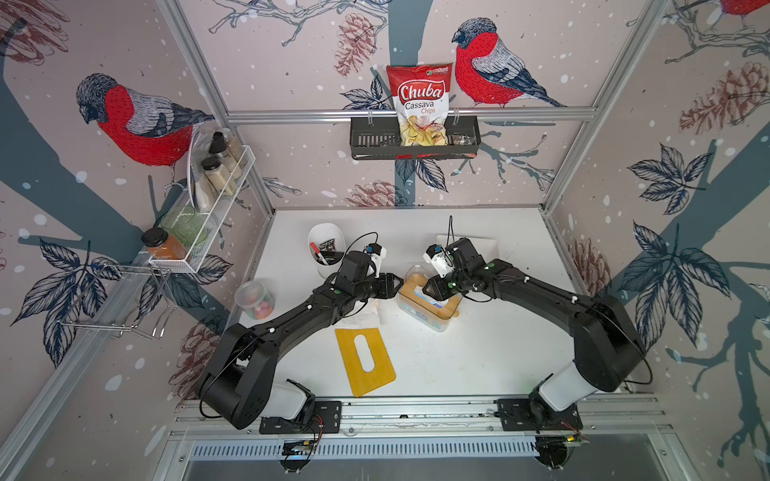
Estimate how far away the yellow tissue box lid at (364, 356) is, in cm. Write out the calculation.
Actual span: about 13.3 cm
Opposite edges: (342, 364), (387, 349)
Apparent span = sqrt((387 - 342)^2 + (364 - 349)^2) = 47 px
Focal length: about 290 px
Depth = focal length * actual span / apparent span = 290 * 13.3 / 47 = 82.1 cm
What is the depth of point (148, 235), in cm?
60.7
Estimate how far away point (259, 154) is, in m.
1.074
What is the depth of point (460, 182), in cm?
121.1
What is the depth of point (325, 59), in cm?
85.3
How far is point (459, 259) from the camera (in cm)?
71.1
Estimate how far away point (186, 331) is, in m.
0.805
